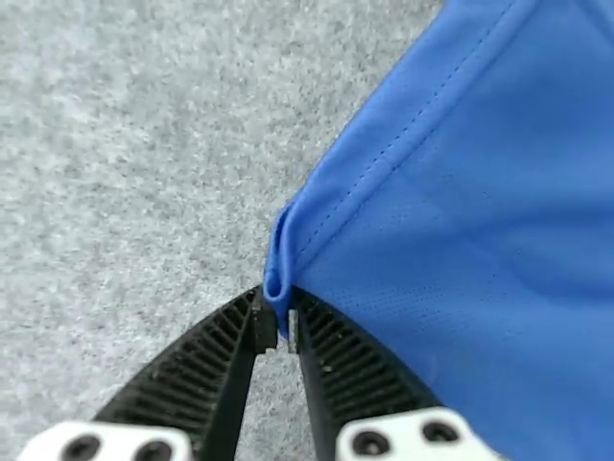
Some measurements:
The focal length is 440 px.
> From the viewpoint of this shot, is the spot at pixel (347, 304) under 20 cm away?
Yes
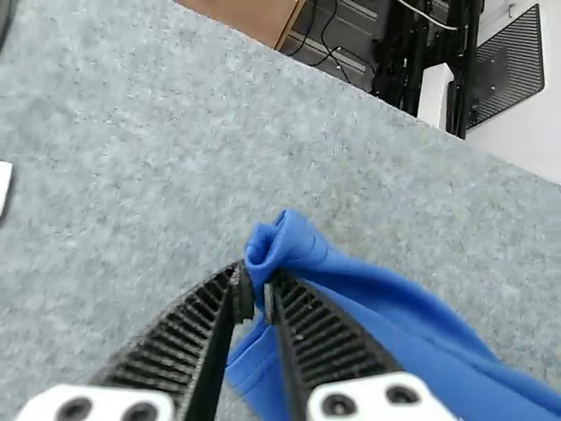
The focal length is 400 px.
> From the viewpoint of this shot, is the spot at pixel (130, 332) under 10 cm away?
No
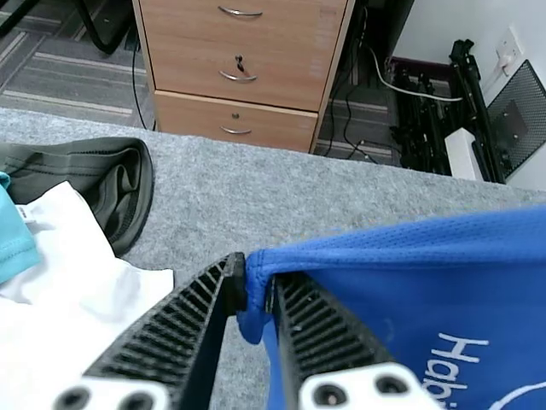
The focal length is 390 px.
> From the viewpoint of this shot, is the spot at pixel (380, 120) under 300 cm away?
Yes
